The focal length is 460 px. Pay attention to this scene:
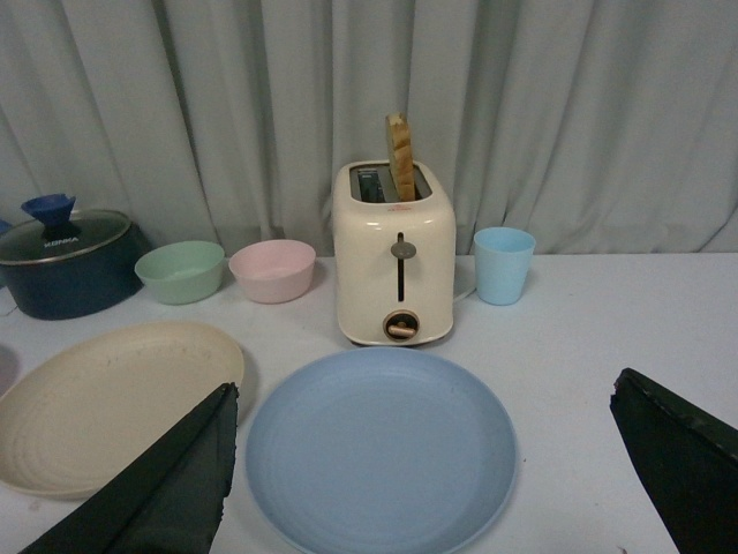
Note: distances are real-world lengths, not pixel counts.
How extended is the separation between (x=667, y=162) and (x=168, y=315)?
696 mm

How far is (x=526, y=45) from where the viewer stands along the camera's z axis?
0.534 metres

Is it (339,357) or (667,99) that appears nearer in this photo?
(339,357)

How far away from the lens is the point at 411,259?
464 mm

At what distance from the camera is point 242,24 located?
54.1 centimetres

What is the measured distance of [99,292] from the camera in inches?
23.55

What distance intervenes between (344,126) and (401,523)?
454 mm

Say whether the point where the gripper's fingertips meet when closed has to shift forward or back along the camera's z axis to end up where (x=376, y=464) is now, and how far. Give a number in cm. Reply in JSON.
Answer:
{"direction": "forward", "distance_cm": 28.5}

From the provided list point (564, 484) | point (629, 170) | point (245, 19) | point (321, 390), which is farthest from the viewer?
point (629, 170)

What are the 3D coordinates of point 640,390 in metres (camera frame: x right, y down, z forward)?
(0.053, 0.021, 0.089)

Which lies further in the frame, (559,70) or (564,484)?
(559,70)

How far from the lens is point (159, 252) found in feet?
2.161

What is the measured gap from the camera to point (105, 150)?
0.632 metres

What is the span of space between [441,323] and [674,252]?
0.435 metres

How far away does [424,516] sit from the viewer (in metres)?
0.345

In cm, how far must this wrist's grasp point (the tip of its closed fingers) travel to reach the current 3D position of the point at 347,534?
28.5

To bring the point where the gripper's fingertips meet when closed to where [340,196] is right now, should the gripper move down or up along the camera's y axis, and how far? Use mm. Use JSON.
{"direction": "up", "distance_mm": 116}

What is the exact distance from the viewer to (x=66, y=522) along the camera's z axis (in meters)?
0.066

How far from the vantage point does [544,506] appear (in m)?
0.355

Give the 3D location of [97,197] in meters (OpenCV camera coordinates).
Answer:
(-0.400, -0.124, 0.669)

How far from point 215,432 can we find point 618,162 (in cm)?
66.8

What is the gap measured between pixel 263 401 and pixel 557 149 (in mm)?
488

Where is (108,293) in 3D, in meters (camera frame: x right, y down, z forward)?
(-0.347, 0.015, 0.608)

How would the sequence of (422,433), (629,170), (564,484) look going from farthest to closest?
(629,170)
(422,433)
(564,484)

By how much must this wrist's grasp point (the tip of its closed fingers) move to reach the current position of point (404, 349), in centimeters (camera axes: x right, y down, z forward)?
(2.9, 4.8, 38.5)

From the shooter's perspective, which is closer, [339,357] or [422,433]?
[422,433]

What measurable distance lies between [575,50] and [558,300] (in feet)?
1.001
